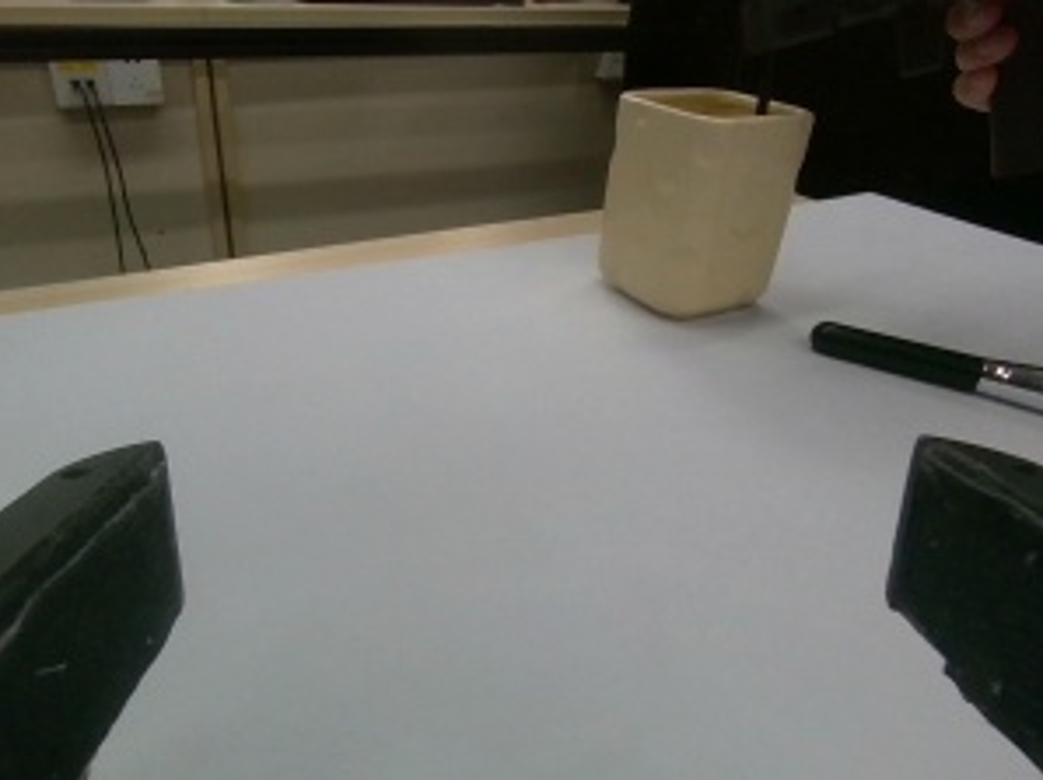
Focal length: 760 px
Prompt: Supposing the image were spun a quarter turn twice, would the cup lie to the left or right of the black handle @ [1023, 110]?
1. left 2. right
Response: 2

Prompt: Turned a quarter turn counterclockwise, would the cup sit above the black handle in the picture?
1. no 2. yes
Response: 1

